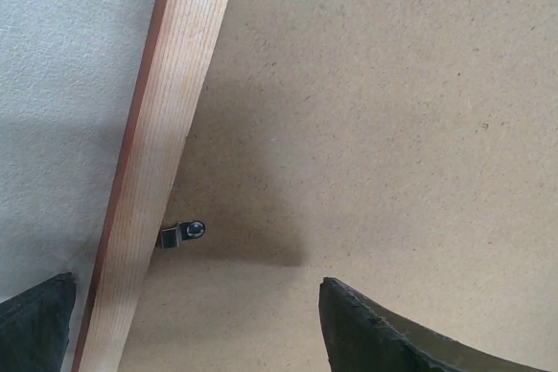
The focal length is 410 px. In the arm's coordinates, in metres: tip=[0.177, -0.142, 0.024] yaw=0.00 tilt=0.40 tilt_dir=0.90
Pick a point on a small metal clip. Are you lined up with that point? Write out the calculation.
Small metal clip: pixel (188, 229)
Where the gripper would land: (191, 266)
Error right in the image ~ -0.001 m
Error up in the image ~ 0.018 m
Image right, in the arm's axes = (cos(yaw), sin(yaw)) = (cos(0.00), sin(0.00)) = (1.000, 0.000)
Image up, in the arm's axes = (-sin(yaw), cos(yaw)) = (0.000, 1.000)
Move = error right * image right + error up * image up = -0.001 * (1.000, 0.000) + 0.018 * (0.000, 1.000) = (-0.001, 0.018) m
Target = tip + move = (0.177, -0.142) + (-0.001, 0.018) = (0.176, -0.124) m
Length of the move = sqrt((-0.001)**2 + 0.018**2) = 0.018 m
Lined up (within 0.02 m)? 0.018 < 0.02, so yes
